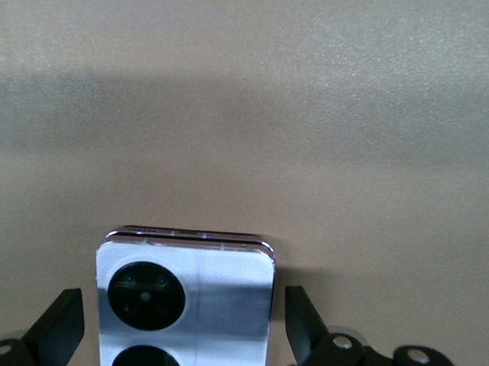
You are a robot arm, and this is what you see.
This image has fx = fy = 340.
<question>The gripper tips — how far from the phone at (185, 304), in cm? Leave out the unit.</question>
<answer>2.1</answer>
